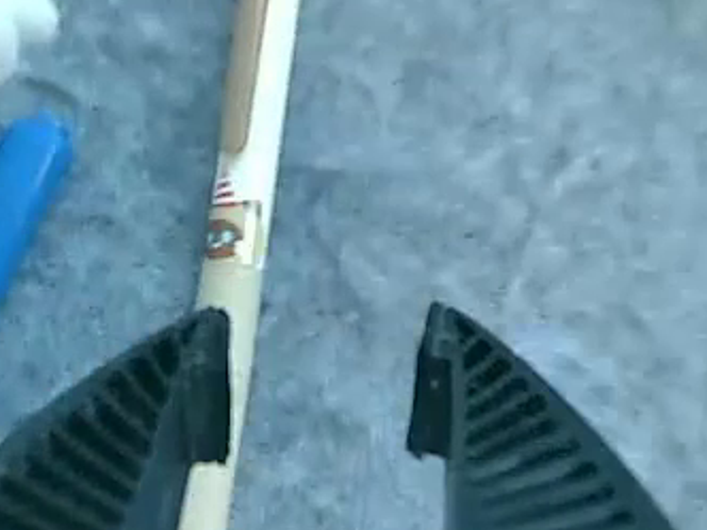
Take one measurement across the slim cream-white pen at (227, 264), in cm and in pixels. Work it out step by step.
Real size: about 1.0 cm
Endpoints: (204, 262), (263, 269)
Apparent size = sqrt((263 - 204)^2 + (269 - 262)^2) = 59 px
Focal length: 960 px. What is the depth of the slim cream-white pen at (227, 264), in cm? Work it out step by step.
Distance = focal length * real size / apparent size = 960 * 1.0 / 59 = 16.3 cm
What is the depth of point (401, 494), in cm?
16.5
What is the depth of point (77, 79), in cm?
17.9
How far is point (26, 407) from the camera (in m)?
0.166
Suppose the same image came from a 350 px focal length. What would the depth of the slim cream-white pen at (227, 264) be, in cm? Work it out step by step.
Distance = focal length * real size / apparent size = 350 * 1.0 / 59 = 5.9 cm
